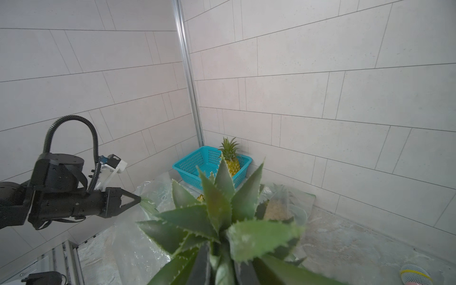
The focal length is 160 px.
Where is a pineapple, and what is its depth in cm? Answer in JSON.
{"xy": [228, 149], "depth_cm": 72.9}
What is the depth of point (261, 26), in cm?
53.1
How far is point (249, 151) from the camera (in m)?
0.767
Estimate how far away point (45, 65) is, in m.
0.512
